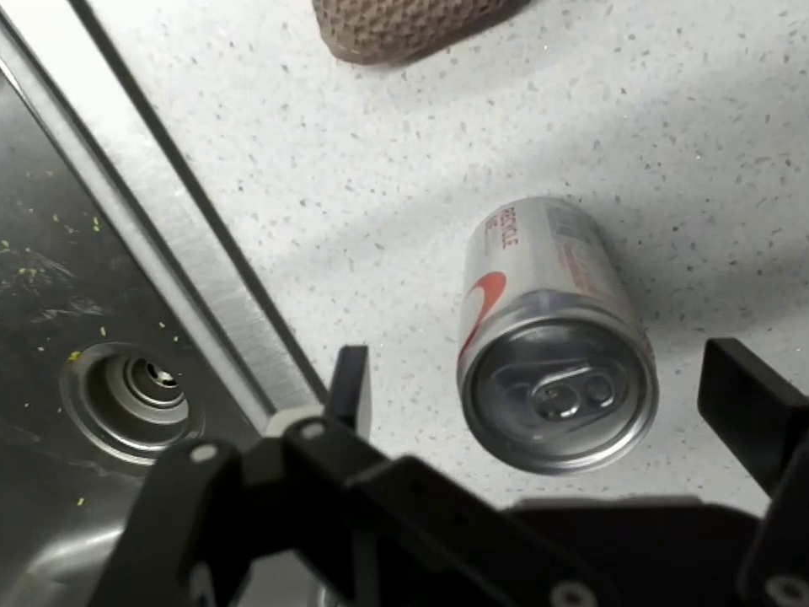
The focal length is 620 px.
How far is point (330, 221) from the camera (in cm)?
27.5
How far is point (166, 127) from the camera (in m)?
0.26
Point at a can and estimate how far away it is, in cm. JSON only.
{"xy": [554, 365], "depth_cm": 17.4}
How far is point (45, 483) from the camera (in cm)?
50.4
